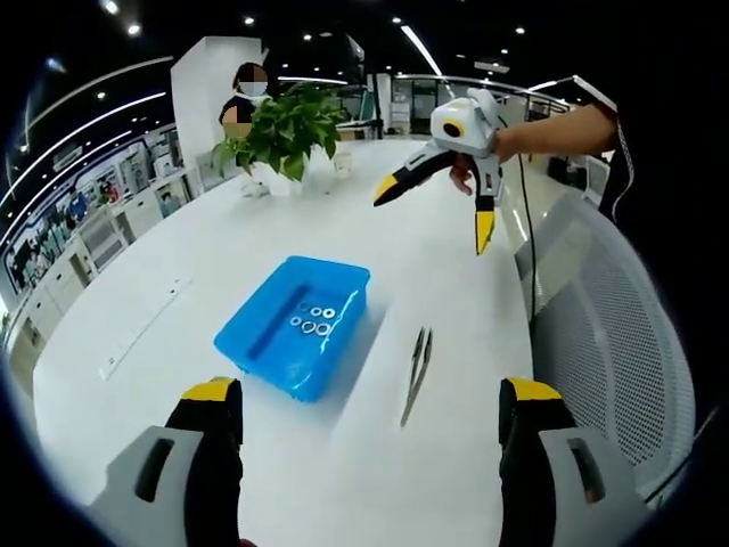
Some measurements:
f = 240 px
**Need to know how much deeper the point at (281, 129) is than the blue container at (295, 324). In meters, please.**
around 0.186 m

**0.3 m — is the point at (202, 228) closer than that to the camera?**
no

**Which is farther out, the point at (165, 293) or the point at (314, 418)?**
the point at (165, 293)

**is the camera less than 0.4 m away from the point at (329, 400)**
yes

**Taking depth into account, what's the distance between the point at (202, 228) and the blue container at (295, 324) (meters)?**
around 0.520 m

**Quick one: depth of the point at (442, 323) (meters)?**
around 0.287 m

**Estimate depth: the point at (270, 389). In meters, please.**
around 0.223 m

